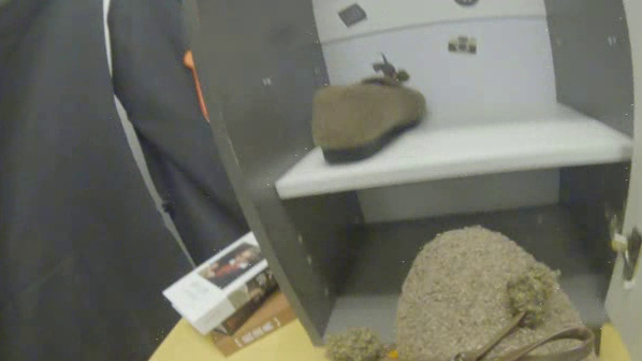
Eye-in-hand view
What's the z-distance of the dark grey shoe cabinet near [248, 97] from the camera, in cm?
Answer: Approx. 31.9 cm
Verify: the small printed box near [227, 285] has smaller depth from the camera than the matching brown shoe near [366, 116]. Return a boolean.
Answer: False
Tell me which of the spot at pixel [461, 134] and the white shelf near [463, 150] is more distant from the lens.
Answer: The spot at pixel [461, 134]
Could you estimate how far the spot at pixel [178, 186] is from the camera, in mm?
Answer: Approx. 965 mm
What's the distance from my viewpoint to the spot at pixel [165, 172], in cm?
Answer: Approx. 97.0 cm
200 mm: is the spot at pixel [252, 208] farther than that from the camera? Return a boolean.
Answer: True
